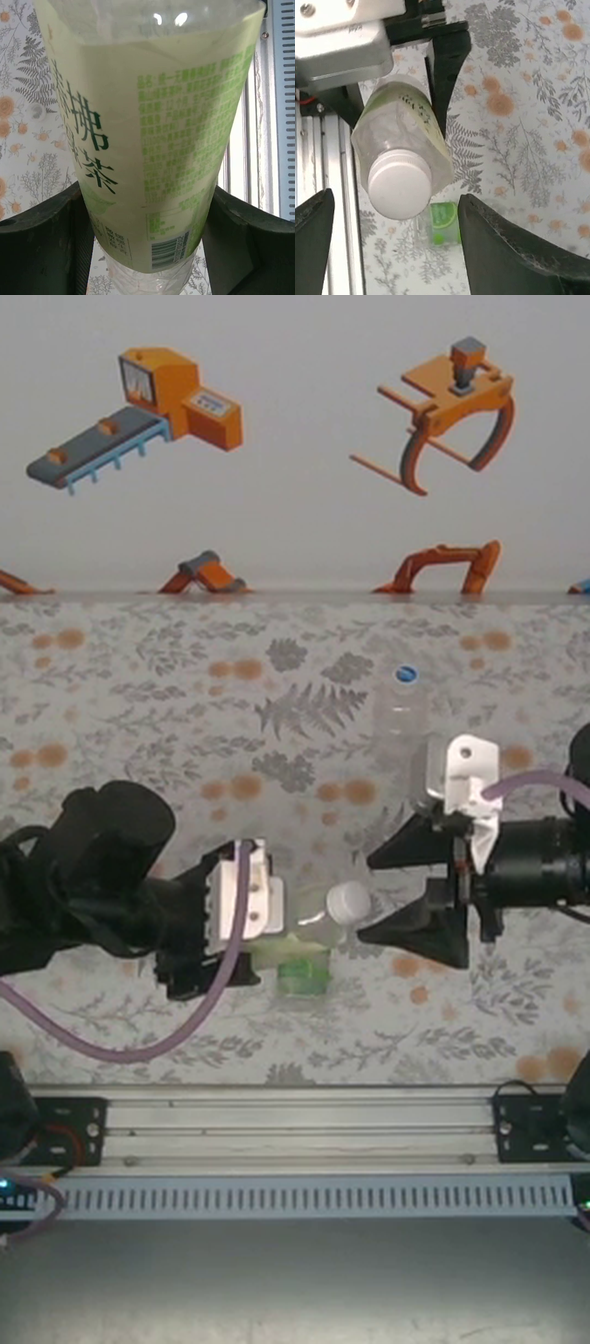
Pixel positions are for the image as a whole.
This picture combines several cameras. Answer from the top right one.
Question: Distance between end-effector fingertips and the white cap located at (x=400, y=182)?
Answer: 0.3 inches

